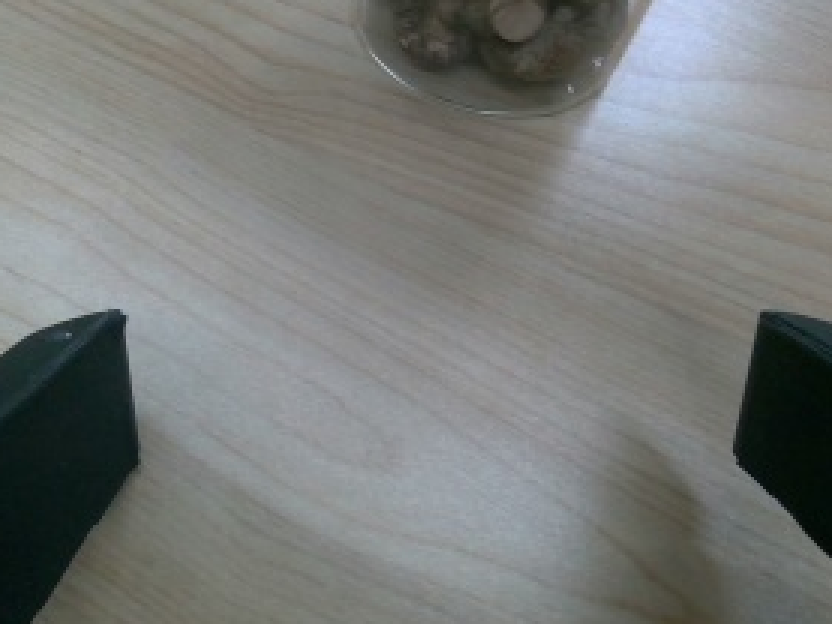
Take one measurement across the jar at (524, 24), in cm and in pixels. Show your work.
Physical size ≈ 5.8 cm
Edge pixels: (355, 24), (632, 24)
Apparent size = 632 − 355 = 277 px
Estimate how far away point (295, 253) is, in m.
0.117
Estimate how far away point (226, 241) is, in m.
0.117
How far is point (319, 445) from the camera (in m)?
0.100
